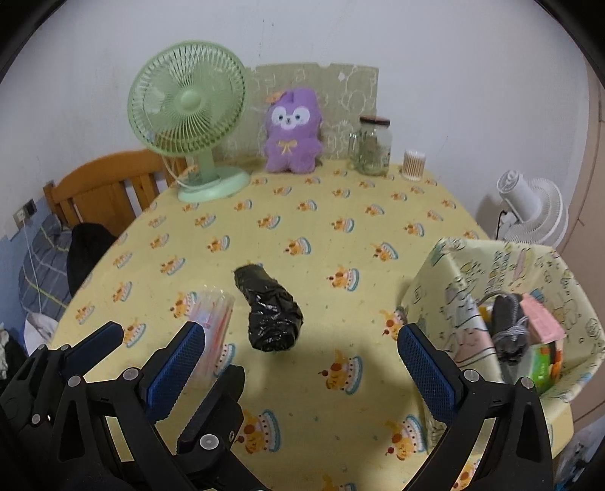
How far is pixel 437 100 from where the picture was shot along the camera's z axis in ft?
1.47

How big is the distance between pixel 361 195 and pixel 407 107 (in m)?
0.33

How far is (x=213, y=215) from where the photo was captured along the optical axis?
39.5cm

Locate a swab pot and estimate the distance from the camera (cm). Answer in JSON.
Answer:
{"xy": [414, 164], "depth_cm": 47.7}

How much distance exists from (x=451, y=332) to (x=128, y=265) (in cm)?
41.0

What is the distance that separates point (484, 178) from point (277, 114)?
68.6 cm

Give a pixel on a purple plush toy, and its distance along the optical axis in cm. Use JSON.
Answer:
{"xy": [291, 132], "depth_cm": 47.0}

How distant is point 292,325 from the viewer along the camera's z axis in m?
0.20

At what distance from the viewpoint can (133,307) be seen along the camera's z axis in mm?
237

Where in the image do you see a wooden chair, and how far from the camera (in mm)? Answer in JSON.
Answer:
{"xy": [110, 181], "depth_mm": 610}

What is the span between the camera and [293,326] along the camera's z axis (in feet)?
0.65

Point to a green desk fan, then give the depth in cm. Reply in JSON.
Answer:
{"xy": [188, 110], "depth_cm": 28.2}

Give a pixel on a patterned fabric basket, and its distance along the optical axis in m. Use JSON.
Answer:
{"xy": [446, 286], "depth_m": 0.137}

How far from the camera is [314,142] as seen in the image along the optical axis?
49.1cm

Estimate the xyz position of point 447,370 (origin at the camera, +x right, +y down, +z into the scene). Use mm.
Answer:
(54, 41, 67)

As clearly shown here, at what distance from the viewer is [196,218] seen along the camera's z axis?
0.39m

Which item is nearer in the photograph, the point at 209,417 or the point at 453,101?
the point at 209,417

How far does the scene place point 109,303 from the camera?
0.24m

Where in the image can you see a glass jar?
(373,145)

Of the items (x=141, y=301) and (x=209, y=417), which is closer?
(x=209, y=417)

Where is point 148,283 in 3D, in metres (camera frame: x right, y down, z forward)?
(-0.206, 0.034, 0.268)

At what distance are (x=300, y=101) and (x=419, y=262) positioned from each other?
44.7 centimetres

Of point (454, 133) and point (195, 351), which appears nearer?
point (195, 351)
